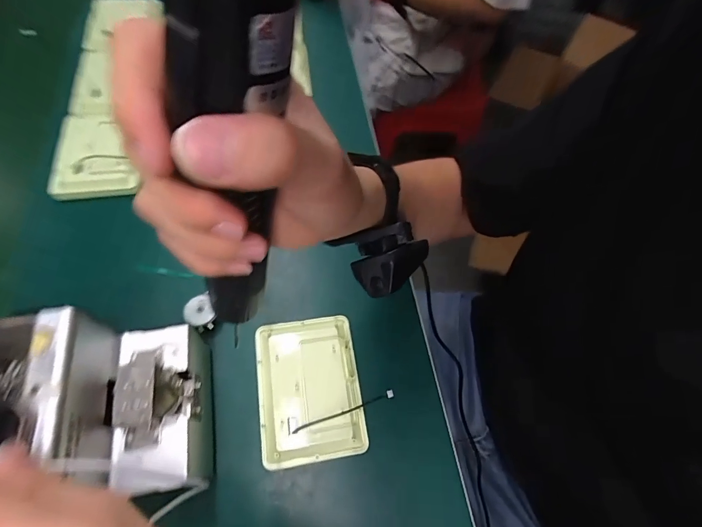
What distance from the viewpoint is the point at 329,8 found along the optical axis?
71.4 cm

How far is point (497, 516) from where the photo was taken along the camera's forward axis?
0.469 m

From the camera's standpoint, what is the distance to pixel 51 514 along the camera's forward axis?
169mm

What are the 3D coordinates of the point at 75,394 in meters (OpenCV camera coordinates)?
(-0.204, 0.096, 0.273)

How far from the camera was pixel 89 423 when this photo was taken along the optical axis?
0.272 m

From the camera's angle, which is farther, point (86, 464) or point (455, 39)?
point (455, 39)

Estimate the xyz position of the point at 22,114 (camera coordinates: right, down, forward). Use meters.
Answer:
(-0.941, -0.426, 1.059)

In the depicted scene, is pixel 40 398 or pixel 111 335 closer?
pixel 40 398

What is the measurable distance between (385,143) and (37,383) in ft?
3.216

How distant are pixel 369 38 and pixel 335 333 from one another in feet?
2.554

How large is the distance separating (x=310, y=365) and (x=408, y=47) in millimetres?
763

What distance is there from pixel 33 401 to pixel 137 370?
0.065 m

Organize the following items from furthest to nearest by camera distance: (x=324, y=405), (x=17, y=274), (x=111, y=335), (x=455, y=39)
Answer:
1. (x=455, y=39)
2. (x=17, y=274)
3. (x=324, y=405)
4. (x=111, y=335)

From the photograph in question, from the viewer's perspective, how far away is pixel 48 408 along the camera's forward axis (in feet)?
0.735

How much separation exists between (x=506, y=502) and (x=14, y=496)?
502 mm

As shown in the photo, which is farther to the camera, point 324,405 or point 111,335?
point 324,405

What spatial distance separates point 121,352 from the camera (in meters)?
0.303

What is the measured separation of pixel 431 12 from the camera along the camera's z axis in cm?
68.4

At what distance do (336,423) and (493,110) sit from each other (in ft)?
3.760

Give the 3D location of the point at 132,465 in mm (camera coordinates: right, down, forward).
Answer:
(-160, 147, 270)

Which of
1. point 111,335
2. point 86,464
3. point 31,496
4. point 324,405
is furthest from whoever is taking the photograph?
point 324,405

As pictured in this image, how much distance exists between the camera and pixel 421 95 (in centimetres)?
87.5

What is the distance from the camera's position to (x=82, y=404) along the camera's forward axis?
27.3 centimetres
